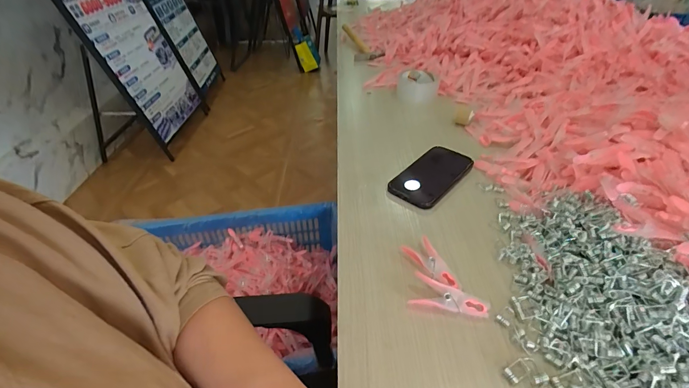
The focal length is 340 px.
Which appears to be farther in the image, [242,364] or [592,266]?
[592,266]

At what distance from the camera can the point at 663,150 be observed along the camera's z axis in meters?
0.47

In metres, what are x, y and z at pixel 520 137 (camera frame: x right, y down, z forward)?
(0.309, -0.100, 0.598)

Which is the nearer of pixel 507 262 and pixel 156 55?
pixel 507 262

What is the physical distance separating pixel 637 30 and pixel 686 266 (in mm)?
756

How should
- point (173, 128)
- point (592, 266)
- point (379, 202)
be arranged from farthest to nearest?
point (173, 128), point (379, 202), point (592, 266)

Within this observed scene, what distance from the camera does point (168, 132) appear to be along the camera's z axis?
1.71 metres

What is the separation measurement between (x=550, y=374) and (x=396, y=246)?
0.20 metres

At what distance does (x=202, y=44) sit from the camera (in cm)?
220.9

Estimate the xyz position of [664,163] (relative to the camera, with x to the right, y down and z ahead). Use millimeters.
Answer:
(427, -40, 454)

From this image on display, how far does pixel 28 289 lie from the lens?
176 mm

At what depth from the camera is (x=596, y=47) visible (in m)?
0.80

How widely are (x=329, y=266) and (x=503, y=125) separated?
0.61 m

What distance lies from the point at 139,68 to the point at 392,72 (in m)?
1.42

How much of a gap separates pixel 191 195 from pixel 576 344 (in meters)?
1.73

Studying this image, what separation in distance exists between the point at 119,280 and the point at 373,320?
0.23m

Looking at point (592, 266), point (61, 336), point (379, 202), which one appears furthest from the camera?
point (379, 202)

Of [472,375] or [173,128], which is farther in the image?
[173,128]

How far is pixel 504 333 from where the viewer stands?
0.34 m

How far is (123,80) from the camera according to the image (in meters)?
1.61

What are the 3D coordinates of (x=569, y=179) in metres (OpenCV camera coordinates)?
(0.321, -0.020, 0.484)

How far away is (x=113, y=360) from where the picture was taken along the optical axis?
0.20m

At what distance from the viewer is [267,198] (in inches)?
64.47
